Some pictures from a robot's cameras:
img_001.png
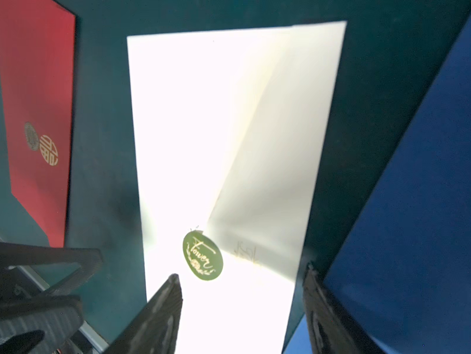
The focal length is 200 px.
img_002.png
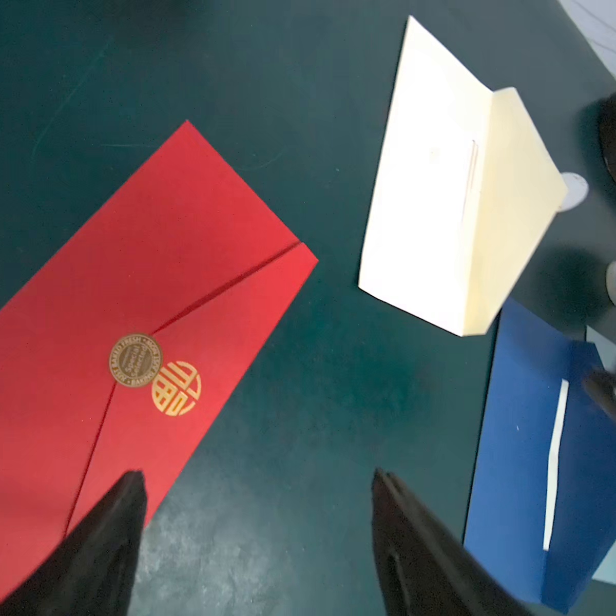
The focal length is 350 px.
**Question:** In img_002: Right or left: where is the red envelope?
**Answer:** Left.

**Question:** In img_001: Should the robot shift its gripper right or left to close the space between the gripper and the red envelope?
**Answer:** Left.

